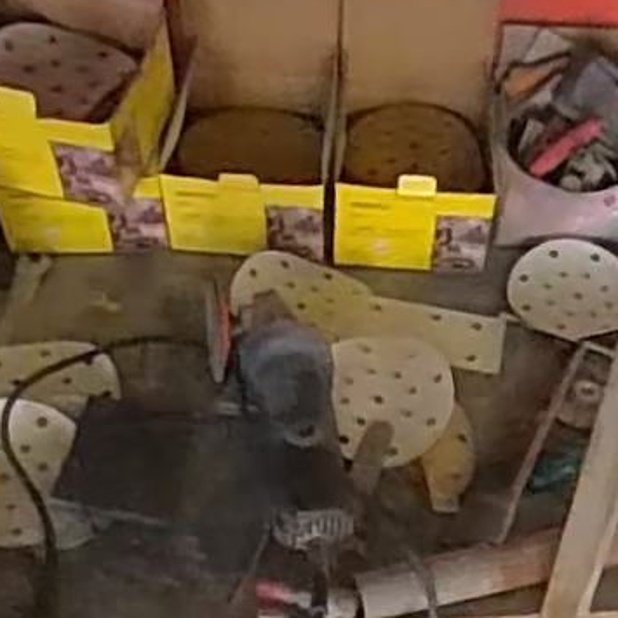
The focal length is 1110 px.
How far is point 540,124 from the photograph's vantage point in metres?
1.139

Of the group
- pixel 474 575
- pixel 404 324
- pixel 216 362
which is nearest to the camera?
pixel 474 575

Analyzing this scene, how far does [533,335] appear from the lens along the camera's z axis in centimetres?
109.1

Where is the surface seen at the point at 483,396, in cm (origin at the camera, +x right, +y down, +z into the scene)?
(16.3, 8.1, 102.8)

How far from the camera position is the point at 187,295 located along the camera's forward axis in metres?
1.108

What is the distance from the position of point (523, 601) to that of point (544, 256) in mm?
423

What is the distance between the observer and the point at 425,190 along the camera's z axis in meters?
1.090

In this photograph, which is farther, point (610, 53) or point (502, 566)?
point (610, 53)

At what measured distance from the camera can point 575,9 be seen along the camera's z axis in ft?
3.630

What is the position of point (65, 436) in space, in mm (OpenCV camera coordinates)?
(-212, 113, 1000)

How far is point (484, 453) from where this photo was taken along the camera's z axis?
956 mm

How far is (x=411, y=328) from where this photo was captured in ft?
3.584

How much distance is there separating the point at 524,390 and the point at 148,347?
35.9 cm

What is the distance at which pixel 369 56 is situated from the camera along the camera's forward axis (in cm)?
114.9

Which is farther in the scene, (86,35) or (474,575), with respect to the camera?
(86,35)

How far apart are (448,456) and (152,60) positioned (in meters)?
0.441

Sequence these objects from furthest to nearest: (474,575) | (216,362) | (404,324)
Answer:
(404,324) > (216,362) > (474,575)

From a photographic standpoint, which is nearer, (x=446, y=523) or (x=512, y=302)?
(x=446, y=523)

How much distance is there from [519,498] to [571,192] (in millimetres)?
358

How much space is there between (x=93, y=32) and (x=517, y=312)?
487 mm

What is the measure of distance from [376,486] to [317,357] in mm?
126

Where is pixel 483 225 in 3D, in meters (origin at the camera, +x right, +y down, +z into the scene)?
(0.175, -0.084, 1.115)

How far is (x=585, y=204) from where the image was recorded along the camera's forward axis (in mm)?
1121
